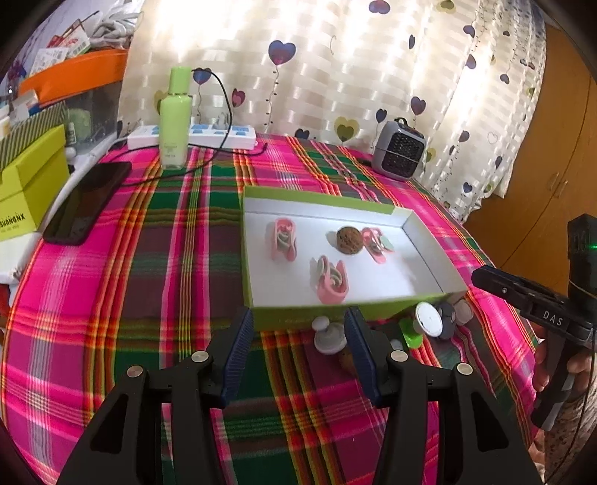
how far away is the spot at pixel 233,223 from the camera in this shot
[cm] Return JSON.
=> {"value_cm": 23.7}
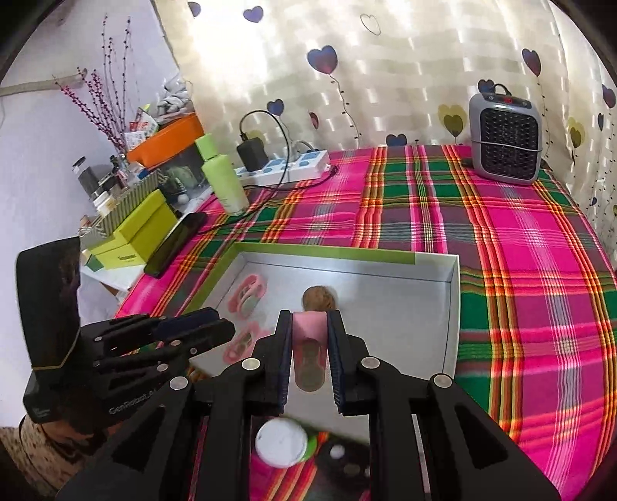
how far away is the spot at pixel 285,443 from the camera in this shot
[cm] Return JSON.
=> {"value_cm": 11.3}
